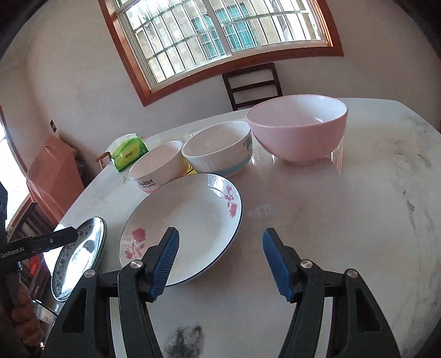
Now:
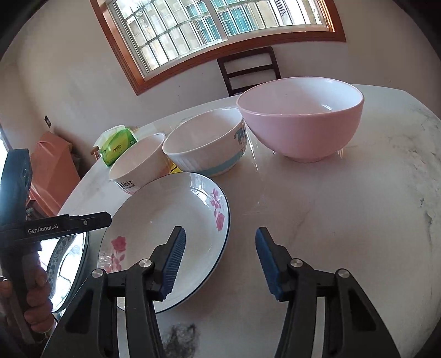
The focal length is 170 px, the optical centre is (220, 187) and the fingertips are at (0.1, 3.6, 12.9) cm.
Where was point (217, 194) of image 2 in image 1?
[230, 189]
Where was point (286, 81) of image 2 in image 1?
[287, 98]
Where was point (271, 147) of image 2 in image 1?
[273, 153]
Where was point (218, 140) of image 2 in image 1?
[232, 145]
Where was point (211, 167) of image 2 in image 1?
[225, 168]
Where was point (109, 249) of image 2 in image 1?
[130, 238]
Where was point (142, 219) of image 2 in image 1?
[161, 213]
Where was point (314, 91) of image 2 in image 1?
[309, 107]
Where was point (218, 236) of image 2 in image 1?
[231, 221]
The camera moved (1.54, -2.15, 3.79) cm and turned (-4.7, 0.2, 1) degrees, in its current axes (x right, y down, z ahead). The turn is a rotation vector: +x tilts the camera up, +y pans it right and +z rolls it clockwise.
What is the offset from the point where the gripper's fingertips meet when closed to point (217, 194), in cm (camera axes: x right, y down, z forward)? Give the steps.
Match in image 1: (230, 189)
Lens distortion: small
With the camera's turn undone = (230, 189) rotated by (4.7, -0.2, -1) degrees = (229, 175)
Shift in y = 175 − 194 = -19 px
Pixels from centre = 175 − 187 = -12 px
Depth = (focal length × move down − pixels from centre × move ahead) ÷ shift = (170 × (-2.15) − (-12) × 3.79) ÷ (-19) = (-365.5 − (-45.48)) ÷ (-19) = -320.02 ÷ (-19) = 16.8 cm
Right of the camera = (x − centre x) × depth ÷ focal length = (217 − 220) × 16.8 ÷ 170 = -0.3 cm
Down from the camera = (y − centre y) × depth ÷ focal length = (194 − 187) × 16.8 ÷ 170 = 0.7 cm
From the fingertips = (right, down, depth) − fingertips = (-0.3, 0.7, 16.8) − (0.1, 3.6, 12.9) = (-0.4, -2.9, 3.9) cm
Between the fingers? no
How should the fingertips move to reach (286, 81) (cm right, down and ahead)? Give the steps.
Match in image 1: (287, 98)
Lens distortion: too large to triangulate
Depth by eye ≈ 20.2 cm
Right of the camera ≈ 9.8 cm
Down from the camera ≈ -15.7 cm
From the fingertips = (right, down, depth) − fingertips = (9.8, -15.7, 20.2) − (0.1, 3.6, 12.9) = (9.7, -19.3, 7.3) cm
Between the fingers? no
